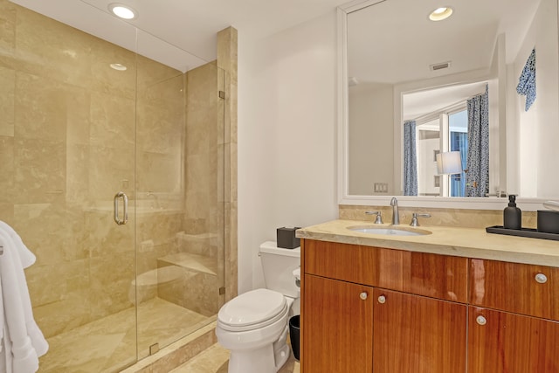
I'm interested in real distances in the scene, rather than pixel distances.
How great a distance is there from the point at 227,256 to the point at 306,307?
0.97 metres

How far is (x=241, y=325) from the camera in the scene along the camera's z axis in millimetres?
1362

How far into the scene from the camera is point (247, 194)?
2.27 m

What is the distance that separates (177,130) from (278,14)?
4.09 ft

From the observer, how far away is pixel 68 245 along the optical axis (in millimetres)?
1983

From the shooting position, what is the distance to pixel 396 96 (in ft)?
5.63

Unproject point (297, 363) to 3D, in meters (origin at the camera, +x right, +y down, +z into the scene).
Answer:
(0.11, 1.11, 1.68)

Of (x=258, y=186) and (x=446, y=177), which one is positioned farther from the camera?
(x=258, y=186)

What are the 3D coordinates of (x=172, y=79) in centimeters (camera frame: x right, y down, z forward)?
(-93, -93, 232)

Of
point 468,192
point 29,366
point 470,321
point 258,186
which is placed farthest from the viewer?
point 258,186

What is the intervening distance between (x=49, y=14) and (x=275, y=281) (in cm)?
241

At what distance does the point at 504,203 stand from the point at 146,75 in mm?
2600

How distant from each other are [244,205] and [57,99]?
1.53 meters

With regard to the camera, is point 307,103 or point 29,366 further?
point 307,103

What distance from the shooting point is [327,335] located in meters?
1.26

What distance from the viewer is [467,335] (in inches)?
38.2

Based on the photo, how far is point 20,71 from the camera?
1668 millimetres

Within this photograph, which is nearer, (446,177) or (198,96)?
(446,177)

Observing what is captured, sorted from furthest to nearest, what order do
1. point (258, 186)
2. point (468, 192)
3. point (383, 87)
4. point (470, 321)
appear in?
point (258, 186), point (383, 87), point (468, 192), point (470, 321)

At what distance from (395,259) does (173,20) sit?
217cm

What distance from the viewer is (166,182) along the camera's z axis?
228cm

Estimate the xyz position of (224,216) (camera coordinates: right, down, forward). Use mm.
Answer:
(-456, 244, 2191)

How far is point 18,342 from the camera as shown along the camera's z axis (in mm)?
1140
